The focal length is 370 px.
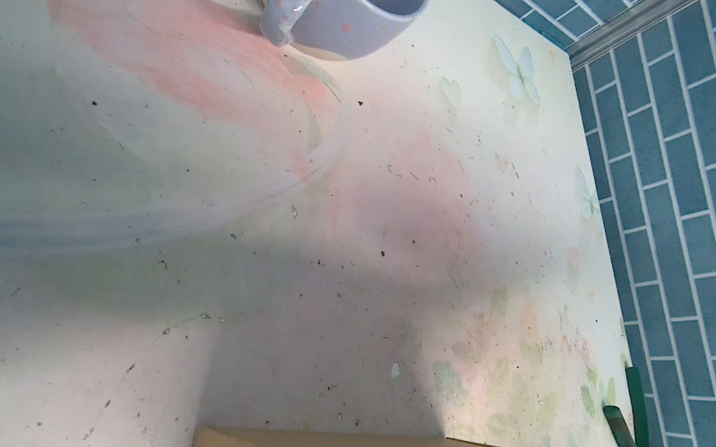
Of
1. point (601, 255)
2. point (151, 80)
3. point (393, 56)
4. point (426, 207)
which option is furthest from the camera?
point (601, 255)

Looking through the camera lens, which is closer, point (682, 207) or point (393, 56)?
point (393, 56)

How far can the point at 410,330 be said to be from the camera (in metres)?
0.301

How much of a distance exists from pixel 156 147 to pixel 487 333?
1.055 ft

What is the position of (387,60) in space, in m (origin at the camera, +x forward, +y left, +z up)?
(0.373, -0.028, 0.138)

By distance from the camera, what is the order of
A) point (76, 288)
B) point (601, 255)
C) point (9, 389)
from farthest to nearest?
point (601, 255), point (76, 288), point (9, 389)

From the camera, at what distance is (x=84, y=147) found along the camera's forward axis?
0.197m

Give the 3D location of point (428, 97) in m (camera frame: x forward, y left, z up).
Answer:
(0.401, -0.072, 0.115)

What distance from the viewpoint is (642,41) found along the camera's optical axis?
69.8 centimetres

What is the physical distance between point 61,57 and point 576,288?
0.591m

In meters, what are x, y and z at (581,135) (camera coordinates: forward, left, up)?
(0.679, -0.394, 0.138)

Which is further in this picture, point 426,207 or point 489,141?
point 489,141

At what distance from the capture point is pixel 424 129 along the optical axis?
38.2 cm

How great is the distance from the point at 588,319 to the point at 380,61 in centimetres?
44.9

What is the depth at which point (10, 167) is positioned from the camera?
0.577 ft

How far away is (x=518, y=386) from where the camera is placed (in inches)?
14.85

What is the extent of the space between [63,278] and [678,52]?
2.857ft

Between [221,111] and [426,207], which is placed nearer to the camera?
[221,111]

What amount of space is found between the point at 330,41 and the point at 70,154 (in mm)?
166

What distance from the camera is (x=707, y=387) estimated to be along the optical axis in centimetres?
57.7

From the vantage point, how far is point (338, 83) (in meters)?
0.322

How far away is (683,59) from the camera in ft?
2.136
